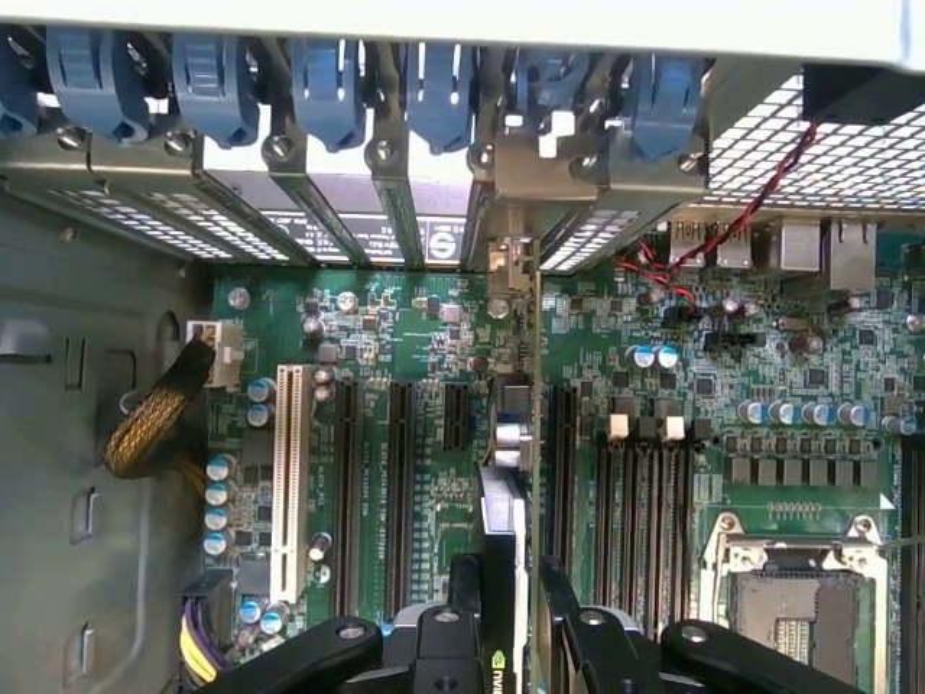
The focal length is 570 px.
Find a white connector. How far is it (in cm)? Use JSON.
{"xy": [289, 476], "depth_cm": 20.8}
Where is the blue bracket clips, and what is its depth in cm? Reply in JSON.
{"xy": [434, 87], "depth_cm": 9.8}
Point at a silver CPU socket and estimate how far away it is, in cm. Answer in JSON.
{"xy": [788, 592], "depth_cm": 22.1}
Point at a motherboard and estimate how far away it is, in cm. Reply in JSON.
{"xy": [694, 421], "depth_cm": 20.5}
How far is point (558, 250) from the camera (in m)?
0.172
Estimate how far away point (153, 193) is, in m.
0.125
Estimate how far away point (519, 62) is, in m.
0.101
